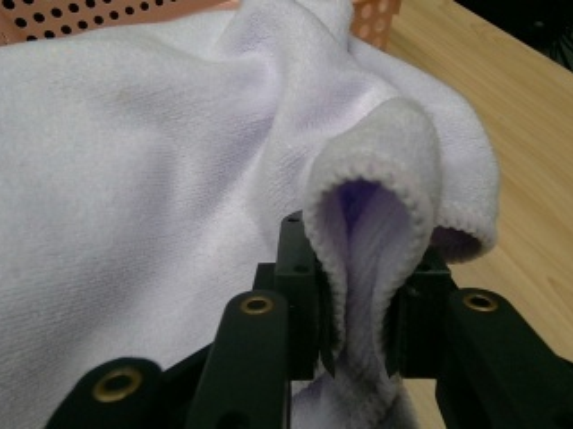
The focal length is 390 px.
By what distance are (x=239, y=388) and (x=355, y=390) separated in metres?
0.046

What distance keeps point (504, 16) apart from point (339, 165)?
1571 millimetres

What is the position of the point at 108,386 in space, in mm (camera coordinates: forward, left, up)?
(59, 26, -26)

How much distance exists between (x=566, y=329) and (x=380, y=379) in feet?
0.612

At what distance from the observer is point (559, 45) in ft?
4.430

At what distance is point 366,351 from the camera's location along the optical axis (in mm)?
86

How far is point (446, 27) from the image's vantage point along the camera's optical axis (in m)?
0.374

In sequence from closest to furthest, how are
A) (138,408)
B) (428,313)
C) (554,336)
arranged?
(138,408)
(428,313)
(554,336)

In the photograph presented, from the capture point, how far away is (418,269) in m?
0.077

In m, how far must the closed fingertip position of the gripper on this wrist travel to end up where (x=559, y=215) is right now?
0.218

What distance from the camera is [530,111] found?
0.304 meters

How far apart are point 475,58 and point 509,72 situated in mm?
33

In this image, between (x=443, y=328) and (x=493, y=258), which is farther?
(x=493, y=258)

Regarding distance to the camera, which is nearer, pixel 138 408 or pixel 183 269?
pixel 138 408

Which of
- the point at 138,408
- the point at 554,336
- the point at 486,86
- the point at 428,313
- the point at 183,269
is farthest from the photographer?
the point at 486,86

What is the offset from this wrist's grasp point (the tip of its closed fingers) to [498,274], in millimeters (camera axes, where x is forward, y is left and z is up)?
(119, -114, -28)

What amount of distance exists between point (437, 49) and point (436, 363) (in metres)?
0.355

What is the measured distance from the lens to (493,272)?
23.1 centimetres

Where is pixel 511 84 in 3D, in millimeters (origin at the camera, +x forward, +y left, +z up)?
(323, -195, 112)

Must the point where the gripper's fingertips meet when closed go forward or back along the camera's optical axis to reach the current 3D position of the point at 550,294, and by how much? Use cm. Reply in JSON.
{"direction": "forward", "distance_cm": 10.9}

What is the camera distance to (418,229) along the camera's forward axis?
70mm

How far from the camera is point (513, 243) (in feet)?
0.791

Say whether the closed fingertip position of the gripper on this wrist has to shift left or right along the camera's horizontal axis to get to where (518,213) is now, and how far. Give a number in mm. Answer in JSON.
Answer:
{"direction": "right", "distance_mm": 141}

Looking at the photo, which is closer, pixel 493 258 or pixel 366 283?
pixel 366 283

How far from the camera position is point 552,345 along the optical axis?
20.4 cm

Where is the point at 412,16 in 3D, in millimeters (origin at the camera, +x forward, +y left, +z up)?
(387, -129, 202)
